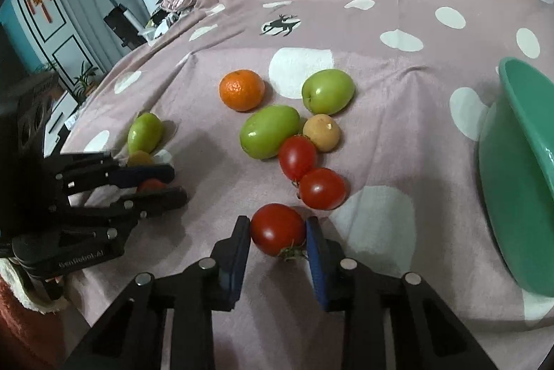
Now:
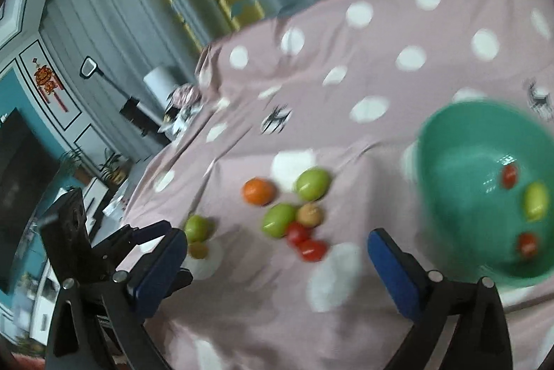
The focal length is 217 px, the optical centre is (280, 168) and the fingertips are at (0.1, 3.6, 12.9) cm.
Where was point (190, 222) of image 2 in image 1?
[137, 122]
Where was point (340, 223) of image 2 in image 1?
[372, 153]
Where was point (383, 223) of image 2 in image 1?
[437, 170]
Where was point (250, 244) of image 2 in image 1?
[217, 163]
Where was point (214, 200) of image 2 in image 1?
[179, 98]
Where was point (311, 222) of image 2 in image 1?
[325, 142]
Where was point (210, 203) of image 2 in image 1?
[173, 102]
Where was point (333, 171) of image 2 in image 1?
[361, 83]
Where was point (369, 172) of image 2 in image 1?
[419, 95]
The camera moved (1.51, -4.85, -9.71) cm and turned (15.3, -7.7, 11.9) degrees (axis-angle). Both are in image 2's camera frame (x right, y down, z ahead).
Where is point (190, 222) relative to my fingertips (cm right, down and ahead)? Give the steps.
Match in image 1: (137, 122)
Lens distortion: too large to triangulate
Estimated depth ≈ 30.4 cm
Right of the camera ≈ -13.7 cm
Down from the camera ≈ 8.3 cm
Offset = (right, down, depth) − fingertips = (-13.7, 8.3, 30.4) − (0.1, 3.6, 12.9) = (-13.8, 4.7, 17.5) cm
Would the fingertips close on that exact spot? no
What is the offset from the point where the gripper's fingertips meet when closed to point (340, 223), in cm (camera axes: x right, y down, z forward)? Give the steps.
Match in image 1: (372, 153)
Lens distortion: small
With the camera's turn undone = (372, 153) rotated by (-15.3, 7.7, -11.9) degrees = (410, 189)
Parallax in x = 410 − 340 = 70 px
Pixels from centre = 410 − 280 = 130 px
Depth = (focal length × move right − pixels from centre × move ahead) / parallax = (217 × 1.51 − 130 × (-9.71)) / 70 = (327.67 − (-1262.3)) / 70 = 1589.97 / 70 = 22.7 cm
Right of the camera ≈ 6.7 cm
Down from the camera ≈ 6.1 cm
Offset = (right, down, depth) − fingertips = (6.7, 6.1, 22.7) − (0.1, 3.6, 12.9) = (6.6, 2.5, 9.8) cm
Would the fingertips close on that exact spot? no
